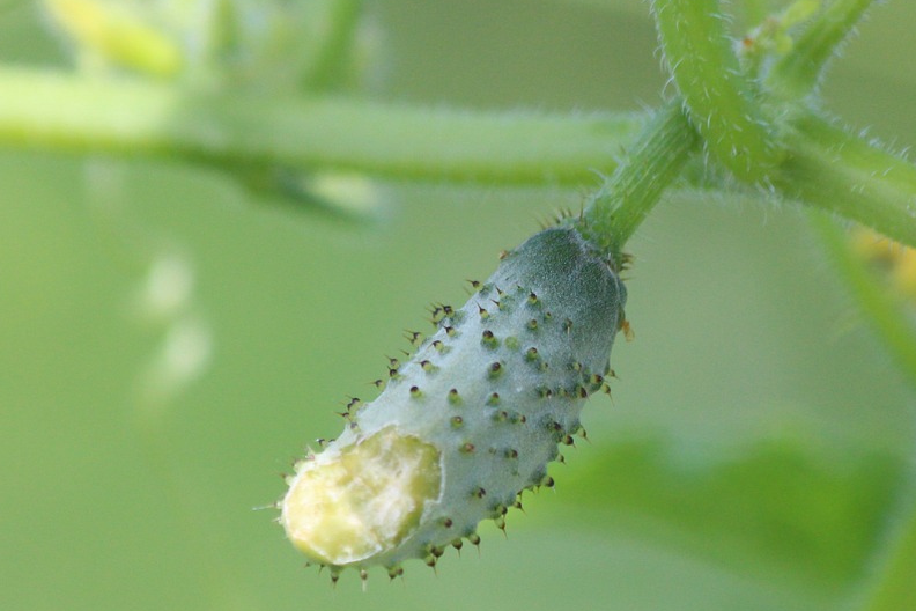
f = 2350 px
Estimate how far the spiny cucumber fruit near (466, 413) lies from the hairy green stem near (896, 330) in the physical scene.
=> Around 9 centimetres
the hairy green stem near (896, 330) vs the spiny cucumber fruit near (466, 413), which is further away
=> The hairy green stem
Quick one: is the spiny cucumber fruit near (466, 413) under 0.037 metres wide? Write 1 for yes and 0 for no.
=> 1
